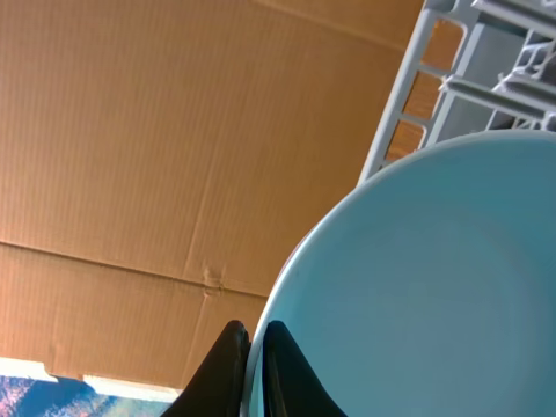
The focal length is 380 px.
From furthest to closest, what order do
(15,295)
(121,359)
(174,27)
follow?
(121,359)
(15,295)
(174,27)

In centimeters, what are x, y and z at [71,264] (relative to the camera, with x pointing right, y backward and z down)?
(-29.0, -50.5, 7.9)

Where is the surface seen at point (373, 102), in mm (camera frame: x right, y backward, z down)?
(121, -493, -136)

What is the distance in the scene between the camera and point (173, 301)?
54.9 cm

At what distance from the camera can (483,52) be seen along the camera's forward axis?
300 millimetres

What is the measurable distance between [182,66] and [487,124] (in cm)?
32.7

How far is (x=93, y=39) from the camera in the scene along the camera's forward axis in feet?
1.37

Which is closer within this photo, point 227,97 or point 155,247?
point 227,97

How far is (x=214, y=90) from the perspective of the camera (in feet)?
1.50

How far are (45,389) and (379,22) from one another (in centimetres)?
72.0

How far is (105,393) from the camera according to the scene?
1.930 feet

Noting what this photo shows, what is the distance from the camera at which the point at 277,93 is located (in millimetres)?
471

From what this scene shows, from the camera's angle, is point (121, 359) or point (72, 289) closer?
point (72, 289)

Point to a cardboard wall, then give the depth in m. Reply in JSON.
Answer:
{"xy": [108, 151], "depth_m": 0.462}

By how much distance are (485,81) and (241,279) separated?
0.39 m

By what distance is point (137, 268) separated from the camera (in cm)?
52.2

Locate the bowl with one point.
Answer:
(456, 278)

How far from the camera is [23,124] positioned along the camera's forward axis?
0.43 meters

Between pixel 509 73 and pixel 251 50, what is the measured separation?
0.884 feet
